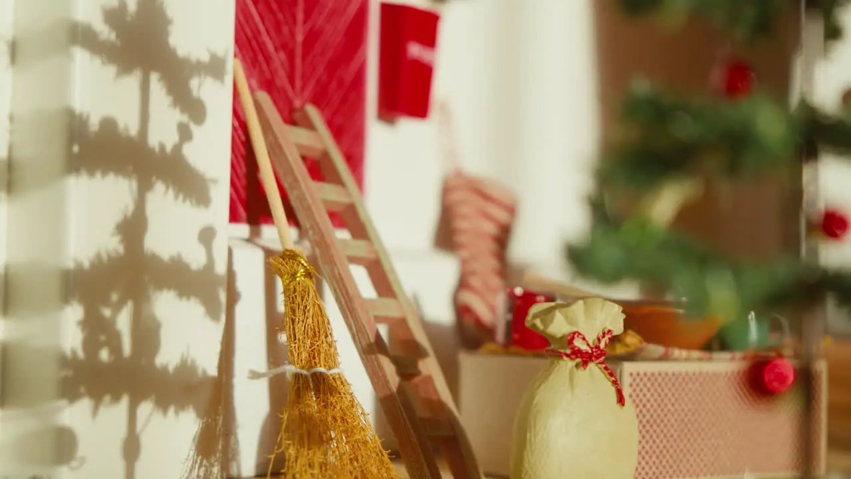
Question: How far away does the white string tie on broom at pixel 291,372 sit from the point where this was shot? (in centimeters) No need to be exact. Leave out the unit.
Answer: 34

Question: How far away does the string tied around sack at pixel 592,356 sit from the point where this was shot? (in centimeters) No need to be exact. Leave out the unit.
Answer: 33

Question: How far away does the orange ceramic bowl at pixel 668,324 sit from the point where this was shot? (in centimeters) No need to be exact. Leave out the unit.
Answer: 39

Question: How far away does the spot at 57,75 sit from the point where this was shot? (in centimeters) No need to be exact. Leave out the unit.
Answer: 34

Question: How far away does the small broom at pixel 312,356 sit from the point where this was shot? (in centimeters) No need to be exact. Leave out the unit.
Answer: 34

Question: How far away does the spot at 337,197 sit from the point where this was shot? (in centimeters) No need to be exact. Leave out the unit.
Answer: 39

